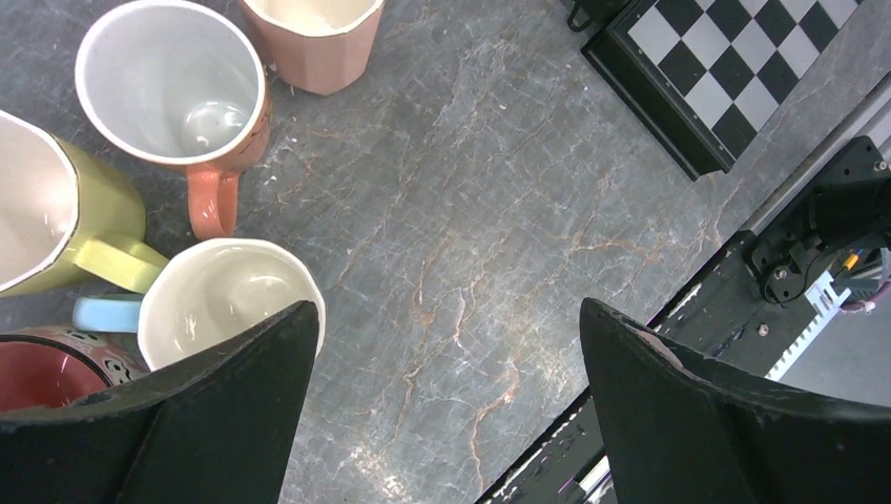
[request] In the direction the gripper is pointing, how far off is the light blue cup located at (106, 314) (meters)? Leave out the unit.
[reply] 0.031
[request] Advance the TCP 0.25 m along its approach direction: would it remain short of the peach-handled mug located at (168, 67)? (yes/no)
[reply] No
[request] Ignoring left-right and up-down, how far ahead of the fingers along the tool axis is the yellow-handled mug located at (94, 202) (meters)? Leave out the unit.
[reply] 0.072
